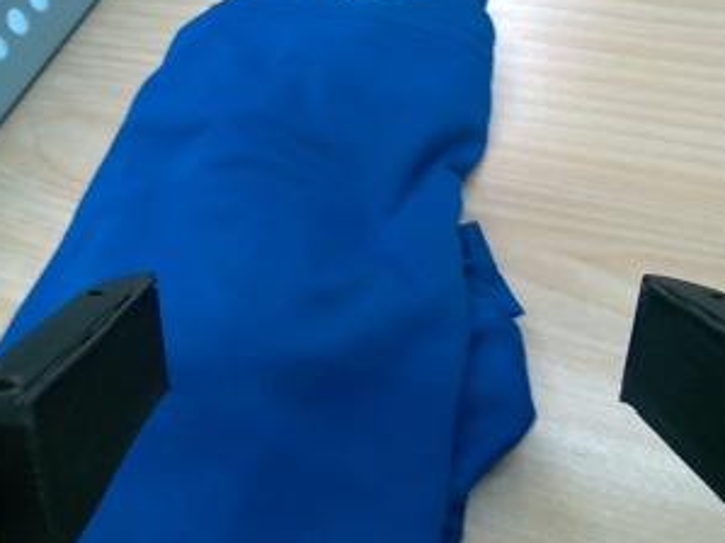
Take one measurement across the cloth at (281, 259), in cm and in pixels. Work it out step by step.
Actual size: about 13.6 cm
Edges: (52, 259), (493, 259)
Apparent size = 493 - 52 = 441 px
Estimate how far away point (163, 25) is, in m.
0.232
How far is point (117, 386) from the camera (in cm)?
7.7
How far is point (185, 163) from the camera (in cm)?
16.0
